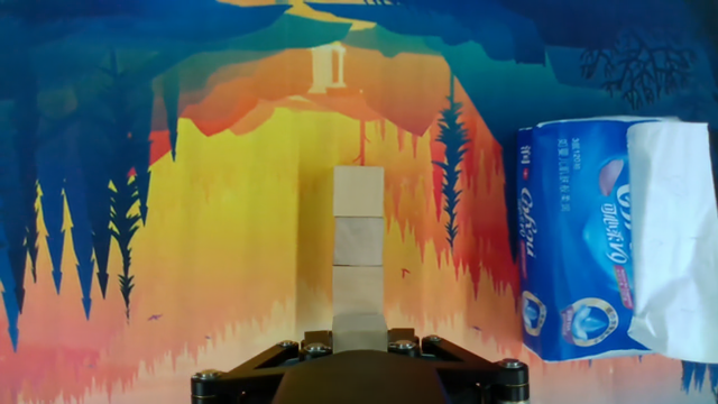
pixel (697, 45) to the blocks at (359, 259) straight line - 26.4 cm
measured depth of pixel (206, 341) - 32.0 cm
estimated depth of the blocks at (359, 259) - 29.4 cm
